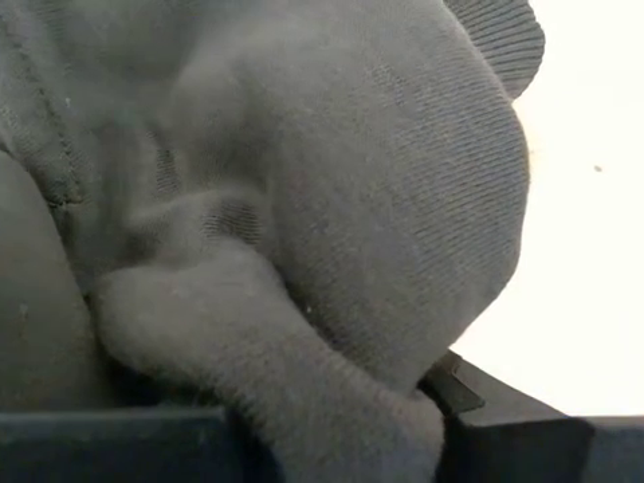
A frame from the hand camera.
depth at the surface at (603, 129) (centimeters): 15.3
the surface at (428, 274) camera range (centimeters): 6.6
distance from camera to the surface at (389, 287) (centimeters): 6.5
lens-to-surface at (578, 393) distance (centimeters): 16.1
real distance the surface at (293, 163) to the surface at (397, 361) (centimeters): 3.3
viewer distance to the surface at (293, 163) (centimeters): 6.7
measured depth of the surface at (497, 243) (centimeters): 7.1
